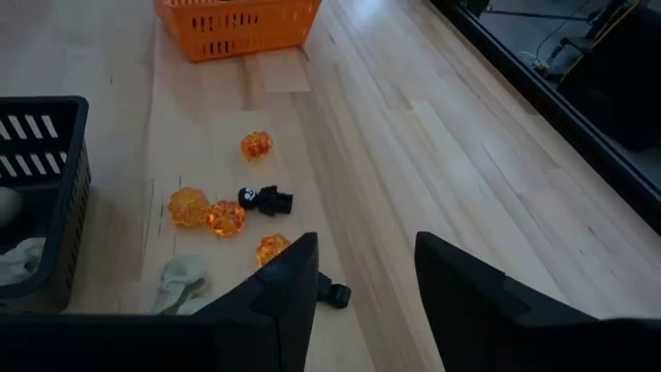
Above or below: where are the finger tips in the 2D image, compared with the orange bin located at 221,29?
Below
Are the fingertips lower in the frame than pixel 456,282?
No
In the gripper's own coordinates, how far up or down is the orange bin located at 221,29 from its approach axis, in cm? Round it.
Up: 8 cm
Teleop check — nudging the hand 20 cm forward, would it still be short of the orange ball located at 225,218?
No
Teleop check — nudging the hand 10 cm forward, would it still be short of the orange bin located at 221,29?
Yes
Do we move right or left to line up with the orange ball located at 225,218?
Left
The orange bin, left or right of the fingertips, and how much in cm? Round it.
Left: 11 cm
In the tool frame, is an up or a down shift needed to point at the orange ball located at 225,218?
Down
